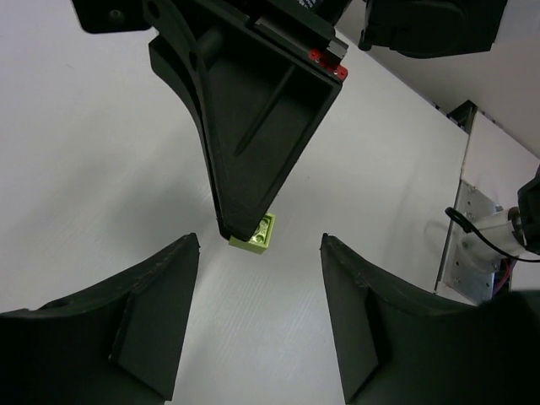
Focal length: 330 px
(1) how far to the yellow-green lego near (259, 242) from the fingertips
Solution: 0.6 cm
